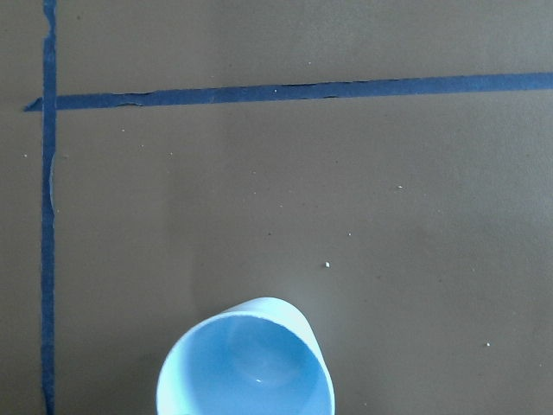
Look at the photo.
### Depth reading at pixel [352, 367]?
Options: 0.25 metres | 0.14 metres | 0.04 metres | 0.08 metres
0.25 metres

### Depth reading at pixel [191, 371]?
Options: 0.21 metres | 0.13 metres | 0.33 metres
0.21 metres

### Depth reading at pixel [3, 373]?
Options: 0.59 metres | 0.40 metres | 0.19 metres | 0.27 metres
0.27 metres

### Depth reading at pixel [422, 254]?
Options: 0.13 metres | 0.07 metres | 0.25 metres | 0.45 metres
0.25 metres

